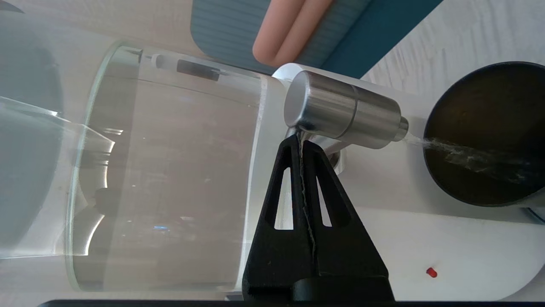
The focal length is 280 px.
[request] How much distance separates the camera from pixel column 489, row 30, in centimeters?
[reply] 32.6 centimeters.
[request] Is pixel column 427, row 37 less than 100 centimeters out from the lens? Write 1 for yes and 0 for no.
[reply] 1
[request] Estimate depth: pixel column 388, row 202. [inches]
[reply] 7.7 inches.
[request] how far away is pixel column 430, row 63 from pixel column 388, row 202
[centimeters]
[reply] 31.1 centimeters.
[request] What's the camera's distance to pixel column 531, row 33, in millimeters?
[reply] 284 millimeters.
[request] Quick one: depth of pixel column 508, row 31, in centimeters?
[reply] 30.5 centimeters.
